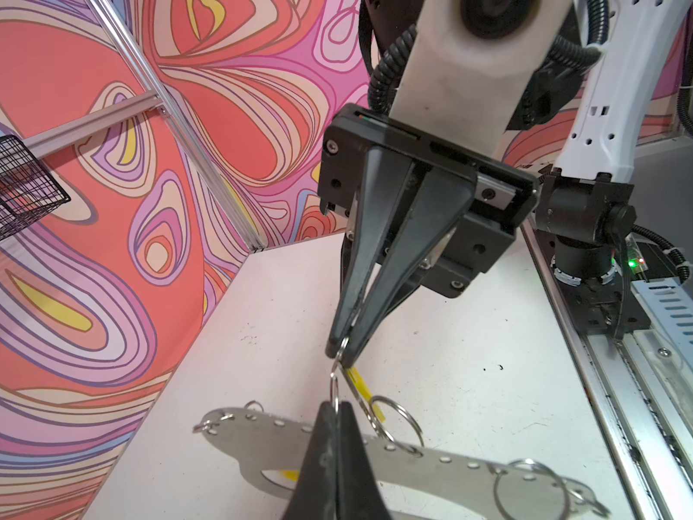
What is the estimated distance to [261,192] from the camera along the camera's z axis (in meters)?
0.844

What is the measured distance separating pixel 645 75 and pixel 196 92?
2.650 feet

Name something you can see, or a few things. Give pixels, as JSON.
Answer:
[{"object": "wire ring", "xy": [335, 382]}]

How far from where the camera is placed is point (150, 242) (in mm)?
662

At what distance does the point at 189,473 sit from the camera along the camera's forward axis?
0.438m

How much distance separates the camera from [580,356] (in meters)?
0.358

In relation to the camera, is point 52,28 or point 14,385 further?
point 52,28

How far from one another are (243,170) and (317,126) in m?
0.262

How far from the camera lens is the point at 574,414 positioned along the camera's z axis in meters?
0.321

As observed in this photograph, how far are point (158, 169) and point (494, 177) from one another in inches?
31.61

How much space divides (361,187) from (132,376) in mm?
693

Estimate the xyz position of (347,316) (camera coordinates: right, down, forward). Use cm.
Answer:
(0.0, 1.8, 10.2)

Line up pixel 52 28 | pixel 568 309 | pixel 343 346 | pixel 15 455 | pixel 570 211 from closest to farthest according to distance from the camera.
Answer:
pixel 343 346
pixel 570 211
pixel 568 309
pixel 15 455
pixel 52 28

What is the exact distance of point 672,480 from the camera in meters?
0.266

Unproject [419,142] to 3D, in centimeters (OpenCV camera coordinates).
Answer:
(3.2, -4.9, 13.0)

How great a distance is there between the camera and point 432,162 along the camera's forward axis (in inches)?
4.94

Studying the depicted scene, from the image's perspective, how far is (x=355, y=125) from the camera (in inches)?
5.20

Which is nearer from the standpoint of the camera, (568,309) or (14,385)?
(568,309)
